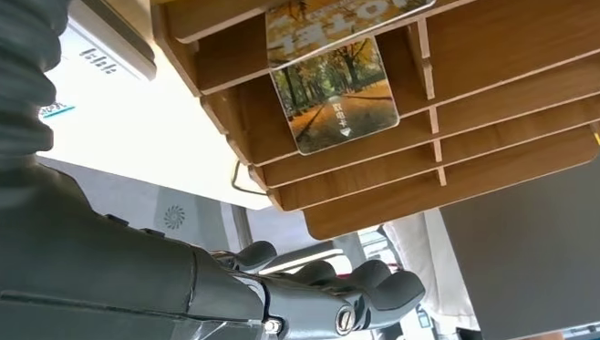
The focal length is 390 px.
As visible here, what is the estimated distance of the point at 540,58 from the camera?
181 millimetres

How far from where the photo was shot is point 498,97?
20.6cm

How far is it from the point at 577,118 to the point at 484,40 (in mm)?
77

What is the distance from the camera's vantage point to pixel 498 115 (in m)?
0.205

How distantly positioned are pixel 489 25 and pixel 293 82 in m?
0.103

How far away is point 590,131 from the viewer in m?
0.229

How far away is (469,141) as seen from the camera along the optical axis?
227 millimetres

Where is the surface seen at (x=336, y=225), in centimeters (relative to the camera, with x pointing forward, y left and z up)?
(27.7, -2.6, -3.9)

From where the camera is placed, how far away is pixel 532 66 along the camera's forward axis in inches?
7.13

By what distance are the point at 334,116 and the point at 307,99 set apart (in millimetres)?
16

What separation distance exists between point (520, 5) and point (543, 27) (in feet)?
0.056

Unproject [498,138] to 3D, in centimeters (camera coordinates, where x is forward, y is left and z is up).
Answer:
(22.4, -11.6, 1.9)

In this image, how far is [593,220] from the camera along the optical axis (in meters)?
0.306

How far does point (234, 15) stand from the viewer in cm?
15.2

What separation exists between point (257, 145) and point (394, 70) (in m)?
0.084

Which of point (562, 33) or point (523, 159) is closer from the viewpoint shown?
point (562, 33)

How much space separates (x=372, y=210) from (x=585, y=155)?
0.135 meters

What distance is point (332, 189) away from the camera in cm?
24.9

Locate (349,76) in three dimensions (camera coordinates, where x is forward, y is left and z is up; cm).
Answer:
(19.4, -2.5, 4.6)
